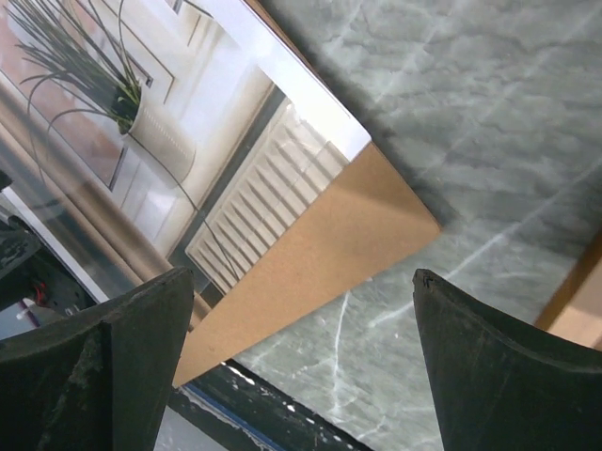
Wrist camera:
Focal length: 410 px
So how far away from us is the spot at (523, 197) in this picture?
Estimated at 6.0 inches.
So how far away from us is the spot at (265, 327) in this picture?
Estimated at 10.1 inches.
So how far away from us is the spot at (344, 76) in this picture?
Estimated at 6.6 inches.
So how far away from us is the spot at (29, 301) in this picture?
Estimated at 17.4 inches.
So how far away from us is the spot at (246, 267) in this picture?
Estimated at 9.5 inches.
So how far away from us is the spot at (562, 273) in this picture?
Estimated at 6.2 inches.
